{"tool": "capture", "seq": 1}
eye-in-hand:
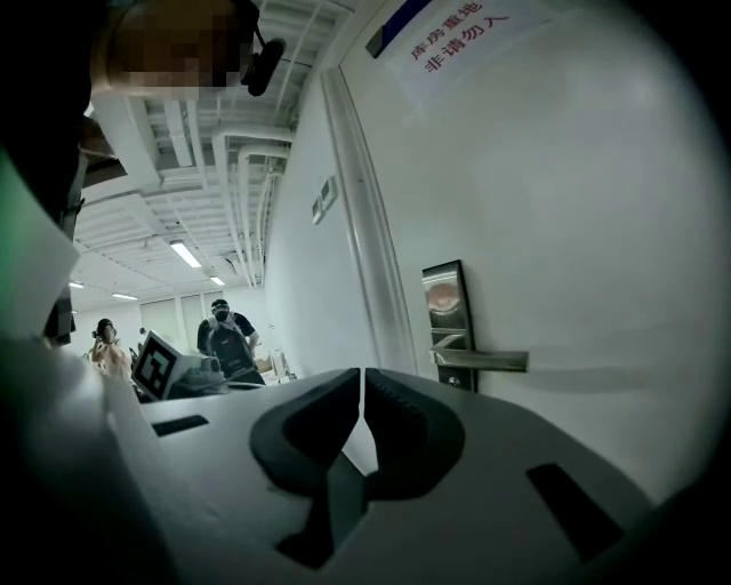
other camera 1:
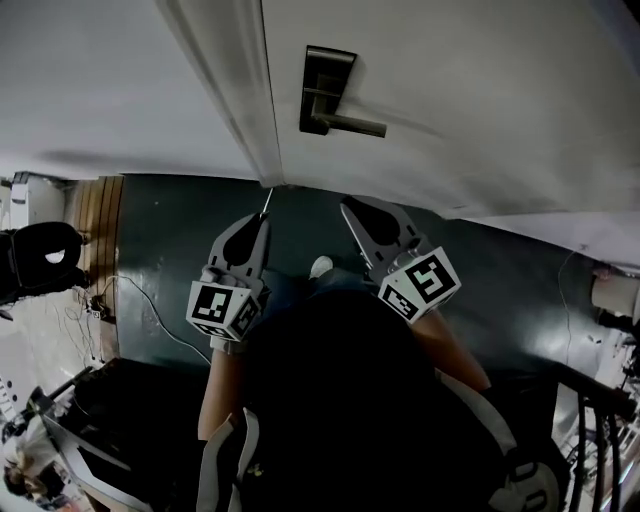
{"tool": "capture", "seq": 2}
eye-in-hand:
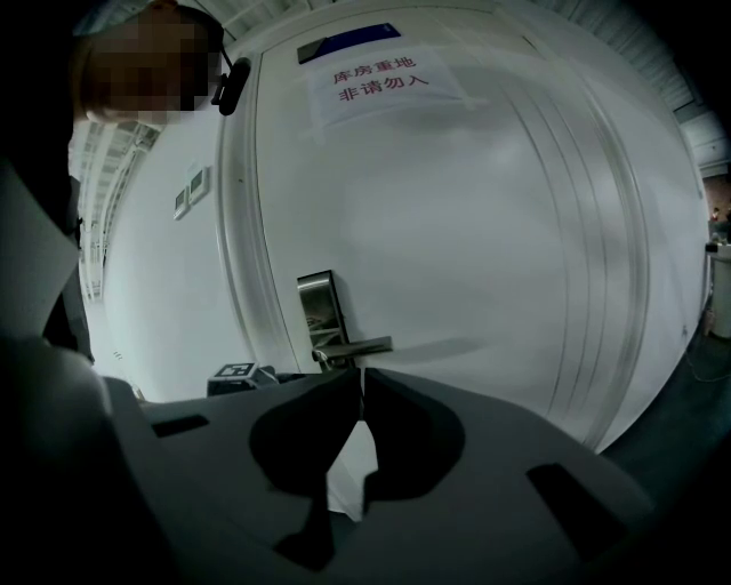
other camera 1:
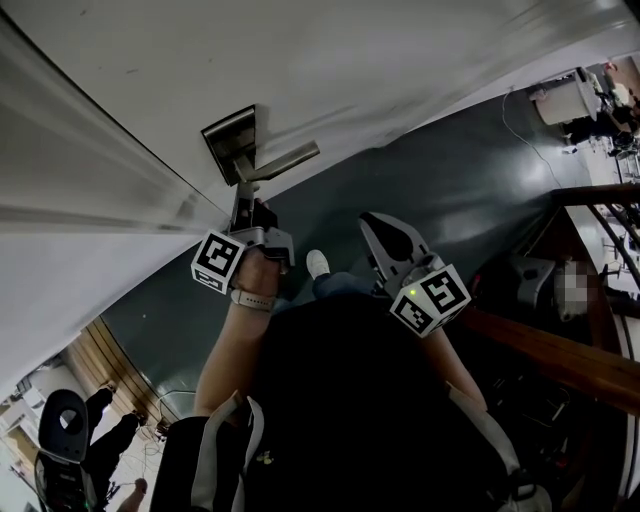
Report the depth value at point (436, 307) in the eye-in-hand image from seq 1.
That's 27.1 centimetres.

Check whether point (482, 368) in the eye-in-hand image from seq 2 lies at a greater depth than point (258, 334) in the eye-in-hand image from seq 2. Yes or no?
No

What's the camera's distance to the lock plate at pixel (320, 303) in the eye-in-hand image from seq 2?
I'd estimate 30.3 centimetres.

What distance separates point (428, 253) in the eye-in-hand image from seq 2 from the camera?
Approximately 26.4 centimetres.

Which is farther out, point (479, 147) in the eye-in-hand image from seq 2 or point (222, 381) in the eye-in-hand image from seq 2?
Farther: point (479, 147) in the eye-in-hand image from seq 2

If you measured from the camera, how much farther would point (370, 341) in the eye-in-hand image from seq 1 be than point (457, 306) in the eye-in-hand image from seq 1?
Point (370, 341) in the eye-in-hand image from seq 1 is farther by 16.3 centimetres.

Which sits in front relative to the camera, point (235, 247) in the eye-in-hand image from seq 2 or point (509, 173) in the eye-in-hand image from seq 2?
Pretty sure it's point (509, 173) in the eye-in-hand image from seq 2.

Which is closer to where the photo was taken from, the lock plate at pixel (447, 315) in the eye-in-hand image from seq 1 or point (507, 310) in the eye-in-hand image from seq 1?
point (507, 310) in the eye-in-hand image from seq 1

